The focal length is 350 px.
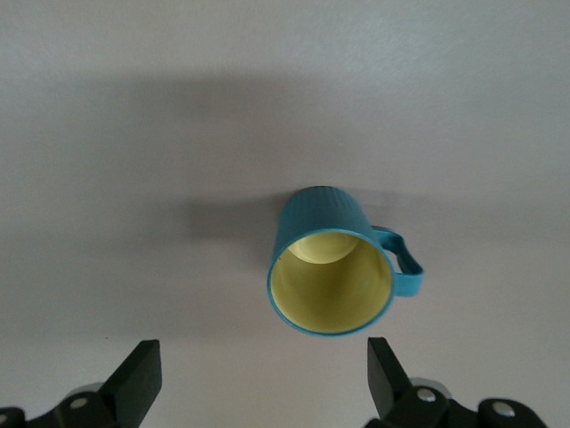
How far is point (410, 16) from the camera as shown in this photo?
0.814ft

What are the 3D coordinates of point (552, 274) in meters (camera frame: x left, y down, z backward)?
(-0.251, 0.057, -0.324)

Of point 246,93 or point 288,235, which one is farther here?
point 246,93

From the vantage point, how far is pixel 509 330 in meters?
0.350

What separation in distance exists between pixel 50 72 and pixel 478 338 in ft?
1.502

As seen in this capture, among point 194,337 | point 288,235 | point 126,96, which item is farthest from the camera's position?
point 194,337

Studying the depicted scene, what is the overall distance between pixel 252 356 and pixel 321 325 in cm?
16.1

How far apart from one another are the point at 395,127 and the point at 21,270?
37.5 centimetres

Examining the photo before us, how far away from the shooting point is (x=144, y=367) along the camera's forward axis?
13.1 cm

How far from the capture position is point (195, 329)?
1.192ft

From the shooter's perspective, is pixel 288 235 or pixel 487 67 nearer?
pixel 288 235

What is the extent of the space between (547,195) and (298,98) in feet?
0.745

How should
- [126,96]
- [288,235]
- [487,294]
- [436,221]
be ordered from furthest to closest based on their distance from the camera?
1. [487,294]
2. [436,221]
3. [126,96]
4. [288,235]

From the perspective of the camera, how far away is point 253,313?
13.90 inches

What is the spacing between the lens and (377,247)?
21.9 cm

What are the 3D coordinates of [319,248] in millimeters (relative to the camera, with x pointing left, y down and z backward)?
(-31, 32, -317)

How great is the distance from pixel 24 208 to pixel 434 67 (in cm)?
36.8

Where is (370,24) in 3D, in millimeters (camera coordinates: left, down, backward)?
(-61, -137, -251)

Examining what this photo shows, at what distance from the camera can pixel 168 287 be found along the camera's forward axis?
0.345 m

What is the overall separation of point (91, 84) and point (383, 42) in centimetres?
22.6

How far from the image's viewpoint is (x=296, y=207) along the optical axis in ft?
0.891

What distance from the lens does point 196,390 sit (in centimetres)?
39.8

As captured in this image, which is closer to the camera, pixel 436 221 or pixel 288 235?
pixel 288 235
